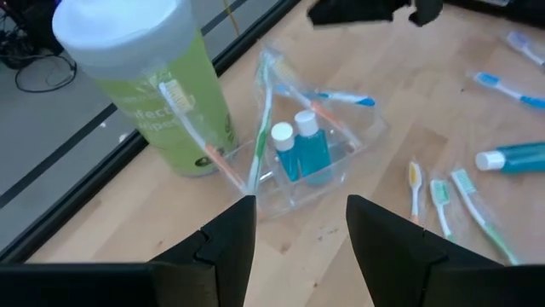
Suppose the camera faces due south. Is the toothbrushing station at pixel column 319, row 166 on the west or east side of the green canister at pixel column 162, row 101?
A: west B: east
A
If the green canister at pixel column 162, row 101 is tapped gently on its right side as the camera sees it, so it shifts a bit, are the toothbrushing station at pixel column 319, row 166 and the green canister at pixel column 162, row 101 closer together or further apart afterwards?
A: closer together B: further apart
B
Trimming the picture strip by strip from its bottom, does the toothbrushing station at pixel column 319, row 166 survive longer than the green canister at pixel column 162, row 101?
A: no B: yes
A
